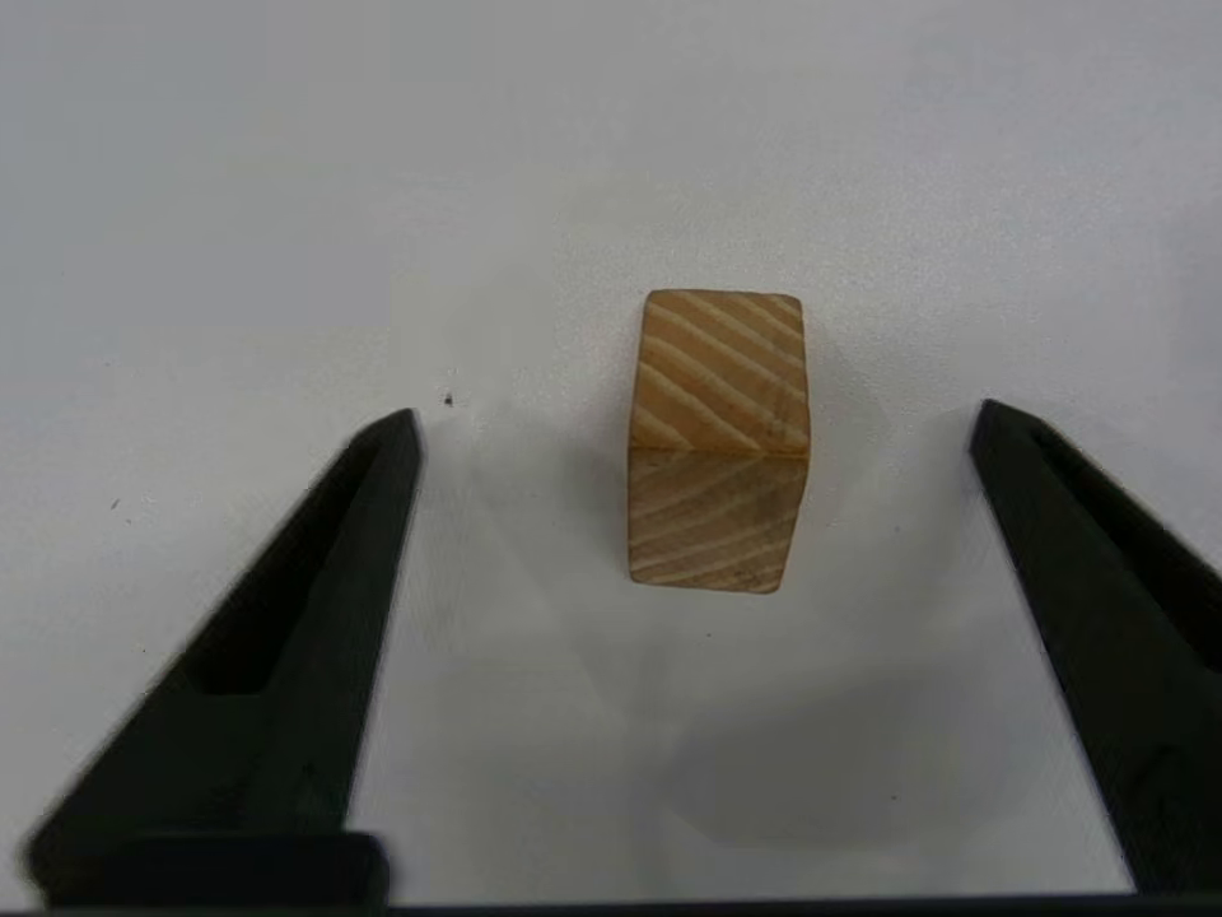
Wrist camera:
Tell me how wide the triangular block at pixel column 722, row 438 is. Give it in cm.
2.5 cm

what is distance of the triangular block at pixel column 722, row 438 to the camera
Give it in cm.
11.1 cm

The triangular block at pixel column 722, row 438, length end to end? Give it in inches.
1.9 in

